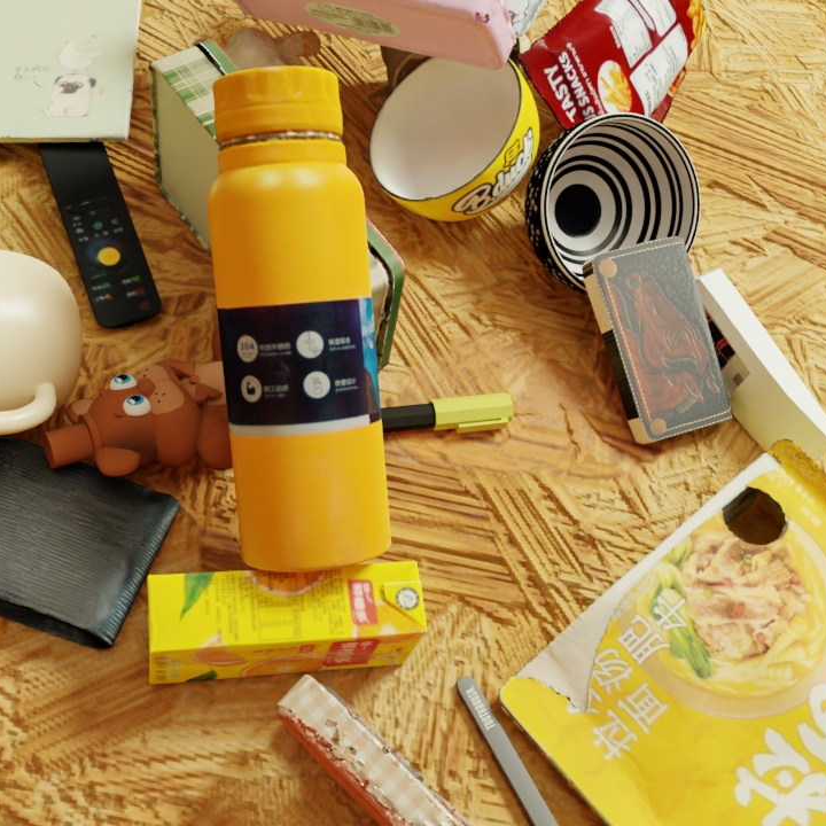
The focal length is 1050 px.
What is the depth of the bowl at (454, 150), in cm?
71.6
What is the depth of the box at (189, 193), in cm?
63.0
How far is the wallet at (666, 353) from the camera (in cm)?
67.4
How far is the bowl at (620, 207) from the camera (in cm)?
71.4
